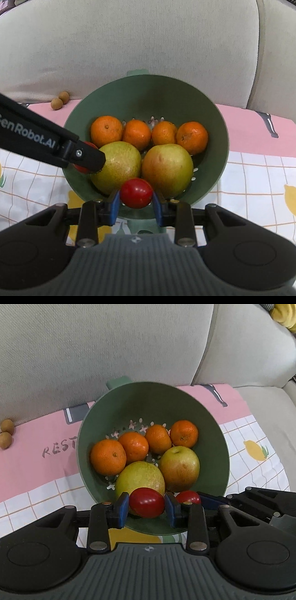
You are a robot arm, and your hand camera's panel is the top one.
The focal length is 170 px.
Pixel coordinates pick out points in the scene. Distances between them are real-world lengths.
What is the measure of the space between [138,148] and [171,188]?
0.07 m

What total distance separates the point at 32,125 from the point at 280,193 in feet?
0.93

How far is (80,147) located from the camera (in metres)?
0.11

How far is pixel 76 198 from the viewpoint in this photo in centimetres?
19.8

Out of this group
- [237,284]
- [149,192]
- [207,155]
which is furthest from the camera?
[207,155]

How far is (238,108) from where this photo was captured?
28.9cm

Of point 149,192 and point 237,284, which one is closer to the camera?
point 237,284

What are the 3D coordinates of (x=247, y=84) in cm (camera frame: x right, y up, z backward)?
(18.7, 12.1, -26.4)

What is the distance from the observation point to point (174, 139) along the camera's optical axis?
21.7 cm

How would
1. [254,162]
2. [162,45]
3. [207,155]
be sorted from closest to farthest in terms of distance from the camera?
1. [207,155]
2. [254,162]
3. [162,45]

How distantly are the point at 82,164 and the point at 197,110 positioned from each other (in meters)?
0.16

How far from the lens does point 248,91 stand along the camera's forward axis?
272 millimetres

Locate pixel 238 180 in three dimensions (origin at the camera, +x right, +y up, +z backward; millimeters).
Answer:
(121, -42, -202)

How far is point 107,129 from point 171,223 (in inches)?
6.06

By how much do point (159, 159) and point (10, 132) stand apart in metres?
0.14

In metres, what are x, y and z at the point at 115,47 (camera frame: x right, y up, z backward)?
(-0.056, 0.179, -0.261)

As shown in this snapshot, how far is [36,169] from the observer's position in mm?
225

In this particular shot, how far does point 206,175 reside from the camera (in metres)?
0.17

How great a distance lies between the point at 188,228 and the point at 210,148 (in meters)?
0.14

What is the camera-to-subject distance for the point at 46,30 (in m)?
0.24

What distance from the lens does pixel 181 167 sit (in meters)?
0.18

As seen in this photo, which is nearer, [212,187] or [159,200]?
[159,200]

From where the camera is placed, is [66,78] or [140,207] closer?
[140,207]
